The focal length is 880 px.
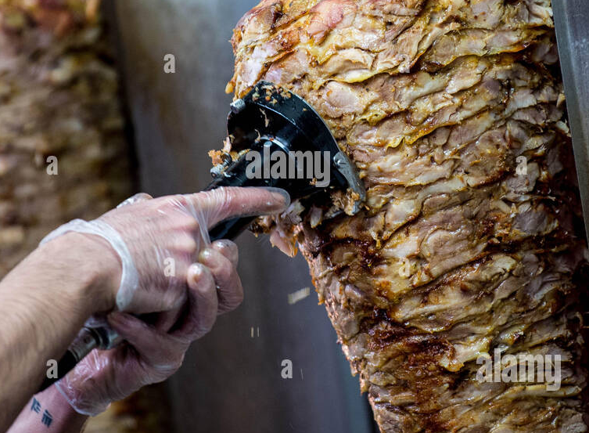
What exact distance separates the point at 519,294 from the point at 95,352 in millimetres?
520

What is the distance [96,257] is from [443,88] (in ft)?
1.36

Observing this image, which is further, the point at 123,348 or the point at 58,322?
the point at 123,348

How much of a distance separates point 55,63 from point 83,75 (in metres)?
0.06

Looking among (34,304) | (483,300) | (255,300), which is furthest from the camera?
(255,300)

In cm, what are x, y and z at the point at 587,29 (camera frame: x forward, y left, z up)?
(95, -32, 20)

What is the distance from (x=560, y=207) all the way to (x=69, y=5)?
1100 mm

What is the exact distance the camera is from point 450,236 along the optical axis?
989 millimetres

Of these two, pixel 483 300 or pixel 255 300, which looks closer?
pixel 483 300

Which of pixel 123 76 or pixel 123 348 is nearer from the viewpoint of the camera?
pixel 123 348

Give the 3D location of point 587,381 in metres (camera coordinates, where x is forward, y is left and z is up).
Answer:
(1.06, -0.35, -0.20)

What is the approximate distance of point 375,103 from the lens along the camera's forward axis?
3.19ft

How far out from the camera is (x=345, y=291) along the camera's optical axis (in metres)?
1.05

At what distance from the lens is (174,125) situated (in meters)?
1.67

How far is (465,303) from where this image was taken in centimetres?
100

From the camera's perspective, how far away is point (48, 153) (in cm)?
170

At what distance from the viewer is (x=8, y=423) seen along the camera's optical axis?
0.84 meters

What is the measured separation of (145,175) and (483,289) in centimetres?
94

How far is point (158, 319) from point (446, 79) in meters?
0.41

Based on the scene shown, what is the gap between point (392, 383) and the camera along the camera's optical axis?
3.47 ft

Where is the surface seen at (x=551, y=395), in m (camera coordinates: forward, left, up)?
(1.03, -0.30, -0.21)

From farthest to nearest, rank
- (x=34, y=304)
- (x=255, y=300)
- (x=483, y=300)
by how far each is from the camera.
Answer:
(x=255, y=300) > (x=483, y=300) > (x=34, y=304)

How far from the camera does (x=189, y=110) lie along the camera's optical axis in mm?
1636
